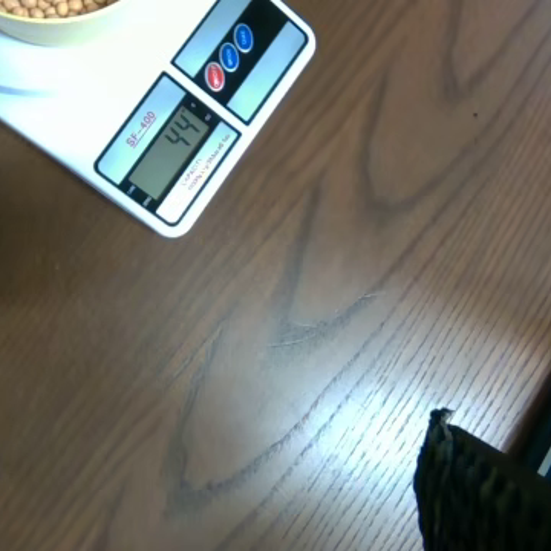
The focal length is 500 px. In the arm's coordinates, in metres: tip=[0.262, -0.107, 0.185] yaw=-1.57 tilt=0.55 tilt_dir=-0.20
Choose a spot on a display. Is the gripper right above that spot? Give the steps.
Display: at (179, 146)
Spot straight below the gripper: (166, 360)
Error right in the picture ≈ 0.004 m
Error up in the picture ≈ 0.120 m
Picture right, in the arm's axes = (cos(yaw), sin(yaw)) = (cos(-1.57), sin(-1.57)) = (0.001, -1.000)
Picture up, in the arm's axes = (-sin(yaw), cos(yaw)) = (1.000, 0.001)
Move = error right × picture right + error up × picture up = 0.004 × (0.001, -1.000) + 0.120 × (1.000, 0.001) = (0.120, -0.004) m
Goal = tip + move = (0.262, -0.107) + (0.120, -0.004) = (0.382, -0.111) m
Length of the move = √(0.120² + (-0.004)²) = 0.120 m
Lined up (within 0.02 m)? 0.120 ≥ 0.02, so no
